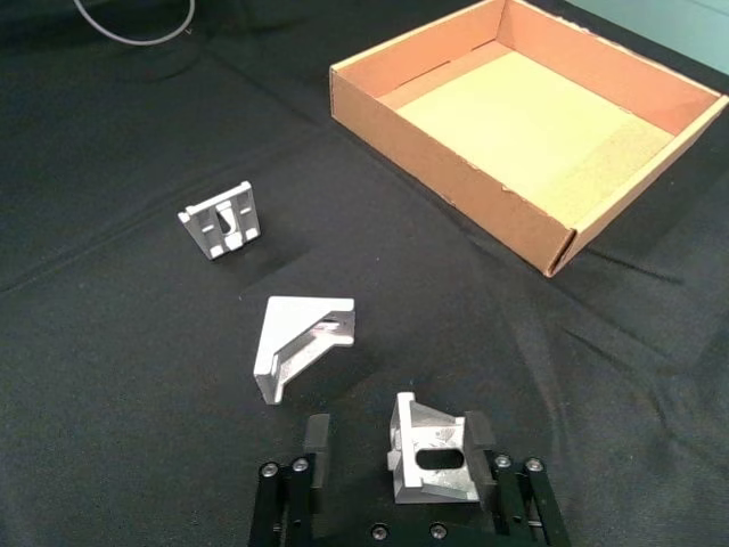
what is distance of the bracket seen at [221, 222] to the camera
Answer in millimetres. 253 mm.
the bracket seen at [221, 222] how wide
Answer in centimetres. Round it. 4 cm.
